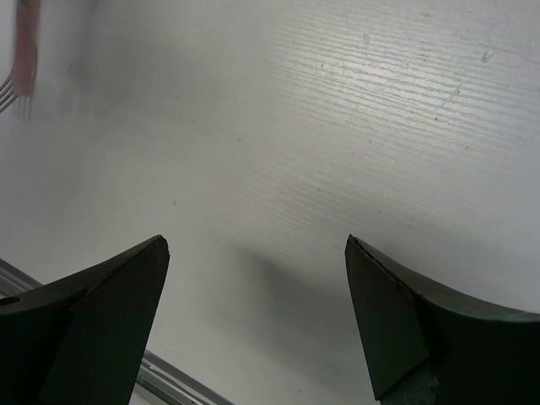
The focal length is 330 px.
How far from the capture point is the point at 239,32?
0.217m

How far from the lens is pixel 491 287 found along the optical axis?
0.618 ft

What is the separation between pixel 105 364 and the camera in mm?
93

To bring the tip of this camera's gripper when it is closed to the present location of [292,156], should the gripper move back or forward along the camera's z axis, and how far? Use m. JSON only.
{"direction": "forward", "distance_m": 0.067}

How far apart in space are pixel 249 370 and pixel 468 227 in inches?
7.23

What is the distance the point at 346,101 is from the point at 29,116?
27.6cm

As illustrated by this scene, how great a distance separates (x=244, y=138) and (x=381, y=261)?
14.4 cm

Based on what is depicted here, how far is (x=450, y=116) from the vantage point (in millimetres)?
184

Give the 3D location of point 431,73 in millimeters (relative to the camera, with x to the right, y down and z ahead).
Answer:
(91, -75, 184)

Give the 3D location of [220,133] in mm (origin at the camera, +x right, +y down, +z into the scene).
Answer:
(-35, -52, 231)

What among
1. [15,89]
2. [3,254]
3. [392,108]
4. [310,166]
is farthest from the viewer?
[3,254]

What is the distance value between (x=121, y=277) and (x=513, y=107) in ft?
0.668

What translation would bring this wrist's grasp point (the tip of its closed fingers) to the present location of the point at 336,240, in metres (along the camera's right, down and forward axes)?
(0.049, 0.005, 0.065)

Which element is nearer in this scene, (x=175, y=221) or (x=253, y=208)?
(x=253, y=208)

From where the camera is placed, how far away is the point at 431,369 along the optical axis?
71mm

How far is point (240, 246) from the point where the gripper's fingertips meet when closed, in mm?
91

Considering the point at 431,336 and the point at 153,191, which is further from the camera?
the point at 153,191

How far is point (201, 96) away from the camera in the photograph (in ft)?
0.763

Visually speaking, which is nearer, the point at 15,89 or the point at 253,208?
the point at 253,208

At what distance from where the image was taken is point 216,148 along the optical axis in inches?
9.22

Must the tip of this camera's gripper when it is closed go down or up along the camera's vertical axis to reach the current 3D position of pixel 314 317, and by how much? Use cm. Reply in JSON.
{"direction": "down", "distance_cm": 5.9}

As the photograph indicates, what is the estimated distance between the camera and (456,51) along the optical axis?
7.02 inches

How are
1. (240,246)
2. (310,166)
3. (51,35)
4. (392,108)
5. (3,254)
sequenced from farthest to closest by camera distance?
(3,254) > (51,35) > (240,246) > (310,166) > (392,108)

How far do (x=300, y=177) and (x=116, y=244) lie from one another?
0.169 metres

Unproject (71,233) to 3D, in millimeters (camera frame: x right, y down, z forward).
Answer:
(-178, 23, 294)

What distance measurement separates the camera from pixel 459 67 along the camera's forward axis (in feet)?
0.587

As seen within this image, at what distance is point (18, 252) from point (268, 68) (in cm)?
30.1
